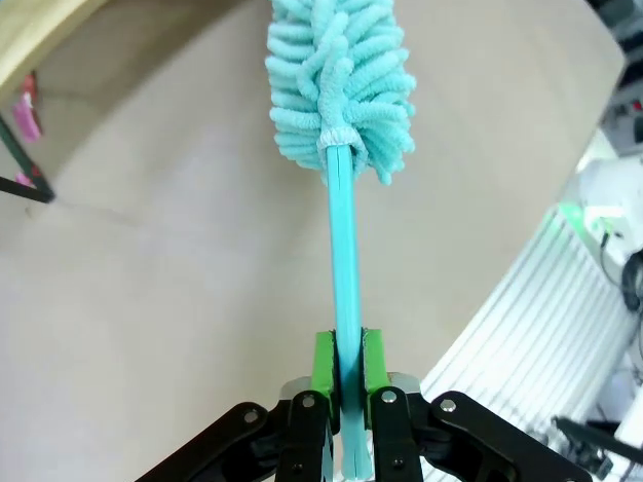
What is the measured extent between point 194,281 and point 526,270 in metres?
0.508

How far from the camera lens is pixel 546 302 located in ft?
1.838

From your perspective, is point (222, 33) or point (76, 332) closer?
point (76, 332)

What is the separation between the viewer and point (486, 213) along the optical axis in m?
0.377

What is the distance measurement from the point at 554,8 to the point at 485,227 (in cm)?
40.8

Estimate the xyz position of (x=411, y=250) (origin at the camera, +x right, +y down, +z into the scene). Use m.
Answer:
(0.088, 0.009, 0.357)

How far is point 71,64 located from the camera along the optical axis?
0.973 ft

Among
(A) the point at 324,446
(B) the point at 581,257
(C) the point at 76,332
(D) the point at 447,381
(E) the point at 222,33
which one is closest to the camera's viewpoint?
(A) the point at 324,446

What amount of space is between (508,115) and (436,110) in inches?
4.10

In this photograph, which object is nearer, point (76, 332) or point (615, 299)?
point (76, 332)

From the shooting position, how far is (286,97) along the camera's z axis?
0.141m

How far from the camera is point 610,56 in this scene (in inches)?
17.82

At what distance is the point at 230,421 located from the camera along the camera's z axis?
0.317 ft

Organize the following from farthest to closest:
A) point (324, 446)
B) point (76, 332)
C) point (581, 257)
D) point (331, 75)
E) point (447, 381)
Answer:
point (581, 257)
point (447, 381)
point (76, 332)
point (331, 75)
point (324, 446)

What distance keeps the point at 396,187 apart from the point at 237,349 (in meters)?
0.214

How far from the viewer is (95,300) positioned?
0.974ft

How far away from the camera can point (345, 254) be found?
134 mm

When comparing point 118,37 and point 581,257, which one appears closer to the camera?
point 118,37

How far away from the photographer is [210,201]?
1.056 feet

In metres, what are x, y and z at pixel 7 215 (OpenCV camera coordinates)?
(-0.315, -0.027, 0.279)

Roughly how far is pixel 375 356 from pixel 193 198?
0.812 feet

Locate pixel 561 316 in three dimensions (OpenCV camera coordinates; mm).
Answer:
(432, 134, 567)

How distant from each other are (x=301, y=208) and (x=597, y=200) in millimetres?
549
